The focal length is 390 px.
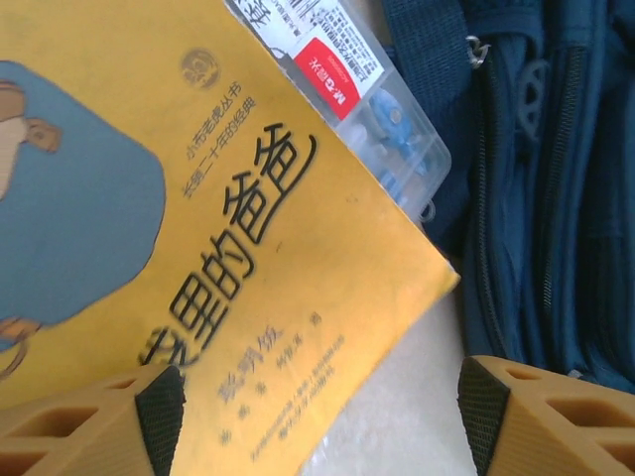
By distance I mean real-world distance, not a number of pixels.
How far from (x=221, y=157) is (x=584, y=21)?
0.148m

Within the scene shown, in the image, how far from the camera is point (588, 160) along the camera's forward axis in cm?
16.1

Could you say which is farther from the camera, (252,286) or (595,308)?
(595,308)

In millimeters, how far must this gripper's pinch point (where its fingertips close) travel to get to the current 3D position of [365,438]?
81

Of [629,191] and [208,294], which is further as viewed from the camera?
[629,191]

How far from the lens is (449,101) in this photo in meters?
0.146

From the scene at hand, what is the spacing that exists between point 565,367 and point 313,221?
0.452ft

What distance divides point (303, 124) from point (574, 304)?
0.474 feet

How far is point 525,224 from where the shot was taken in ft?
0.532

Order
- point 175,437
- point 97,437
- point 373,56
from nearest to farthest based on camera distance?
1. point 97,437
2. point 175,437
3. point 373,56

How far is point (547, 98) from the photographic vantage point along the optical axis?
0.150 metres

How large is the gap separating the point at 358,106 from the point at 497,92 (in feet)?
0.177

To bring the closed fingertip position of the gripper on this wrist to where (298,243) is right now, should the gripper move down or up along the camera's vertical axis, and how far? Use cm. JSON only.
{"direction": "up", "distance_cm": 3.3}

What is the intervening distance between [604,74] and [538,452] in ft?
0.531

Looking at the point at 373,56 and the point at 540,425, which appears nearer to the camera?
the point at 540,425

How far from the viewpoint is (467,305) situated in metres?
0.166

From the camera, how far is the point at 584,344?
0.168 metres

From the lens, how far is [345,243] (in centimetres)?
12.0

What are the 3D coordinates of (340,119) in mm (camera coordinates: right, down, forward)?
(9, -40, 130)

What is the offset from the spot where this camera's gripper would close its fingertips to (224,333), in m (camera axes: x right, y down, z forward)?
(-0.026, -0.008, 0.014)

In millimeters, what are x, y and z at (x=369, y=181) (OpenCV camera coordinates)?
(17, -17, 120)

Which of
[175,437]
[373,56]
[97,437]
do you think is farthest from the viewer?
[373,56]

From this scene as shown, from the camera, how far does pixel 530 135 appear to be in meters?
0.150

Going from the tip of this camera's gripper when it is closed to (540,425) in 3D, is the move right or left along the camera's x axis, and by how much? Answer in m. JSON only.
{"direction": "right", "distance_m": 0.034}

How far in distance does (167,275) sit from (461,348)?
0.467ft

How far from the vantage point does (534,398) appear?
0.227ft

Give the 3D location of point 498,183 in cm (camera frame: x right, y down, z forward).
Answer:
(7.1, -2.1, 14.9)
